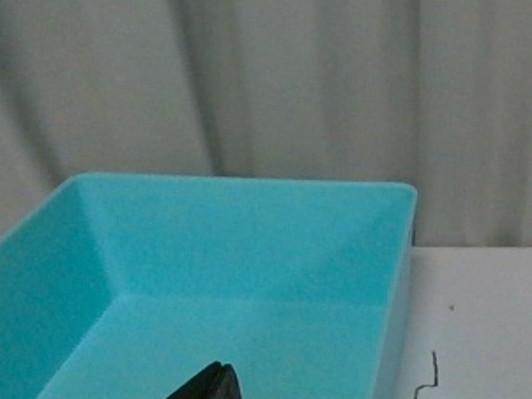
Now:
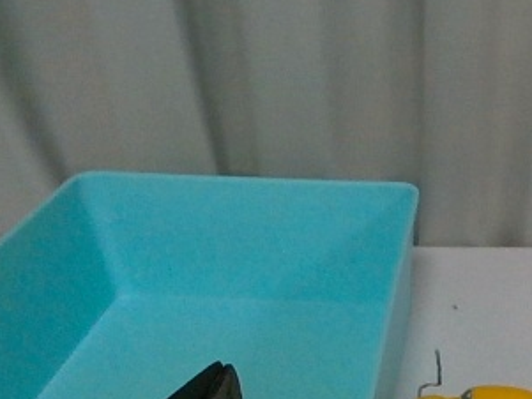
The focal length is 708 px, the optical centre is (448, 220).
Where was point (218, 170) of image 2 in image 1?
[214, 171]
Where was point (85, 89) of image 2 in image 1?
[81, 90]
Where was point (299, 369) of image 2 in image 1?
[297, 371]
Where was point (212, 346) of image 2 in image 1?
[210, 347]
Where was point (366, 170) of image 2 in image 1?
[364, 170]
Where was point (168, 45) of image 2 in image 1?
[164, 45]
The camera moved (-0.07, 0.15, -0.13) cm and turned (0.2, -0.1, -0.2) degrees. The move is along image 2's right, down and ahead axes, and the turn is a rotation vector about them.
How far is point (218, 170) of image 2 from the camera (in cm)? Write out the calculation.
Same point in image 1: (214, 171)
Lens distortion: small
With the camera's turn undone = (214, 171) rotated by (-0.2, 0.1, 0.2) degrees = (216, 173)
Disparity in y = 173 - 170 = 3 px, too small to triangulate
Depth by eye ≈ 54.8 cm
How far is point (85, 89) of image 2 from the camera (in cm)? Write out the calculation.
Same point in image 1: (81, 90)
Lens distortion: small
With the camera's turn undone = (81, 90) rotated by (-0.2, 0.1, 0.2) degrees = (83, 91)
Disparity in x = 83 - 85 = -2 px, too small to triangulate
Depth by eye ≈ 52.0 cm
